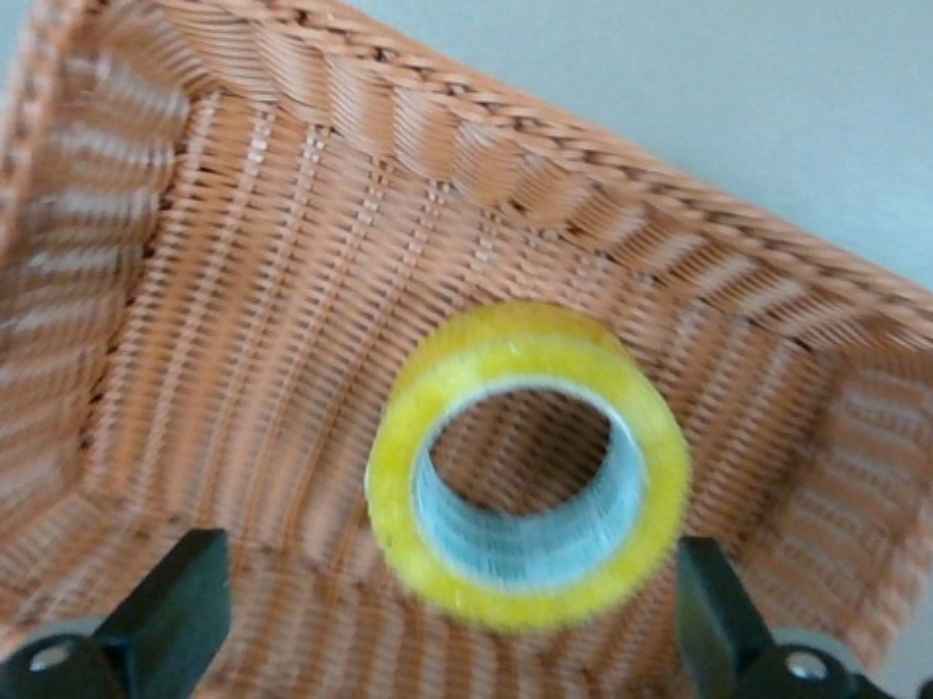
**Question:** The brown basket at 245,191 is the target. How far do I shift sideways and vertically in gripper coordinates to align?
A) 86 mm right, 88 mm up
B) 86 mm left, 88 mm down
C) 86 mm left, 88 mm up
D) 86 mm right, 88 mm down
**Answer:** C

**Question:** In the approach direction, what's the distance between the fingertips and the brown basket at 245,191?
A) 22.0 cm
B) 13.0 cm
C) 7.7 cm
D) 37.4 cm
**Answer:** B

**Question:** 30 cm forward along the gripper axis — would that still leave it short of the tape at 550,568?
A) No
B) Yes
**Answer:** A

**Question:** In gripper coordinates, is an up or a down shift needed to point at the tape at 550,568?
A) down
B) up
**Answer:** A

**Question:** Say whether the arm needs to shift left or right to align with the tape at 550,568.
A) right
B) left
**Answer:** A

